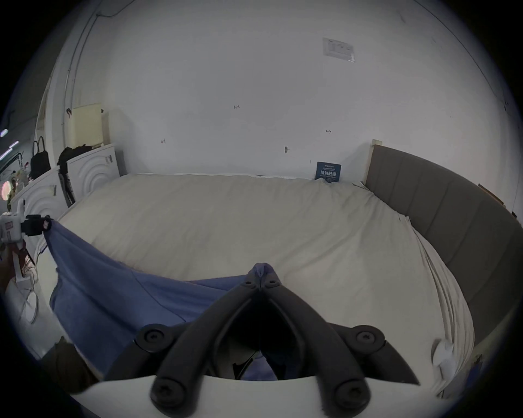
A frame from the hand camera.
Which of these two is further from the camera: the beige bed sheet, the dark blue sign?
The dark blue sign.
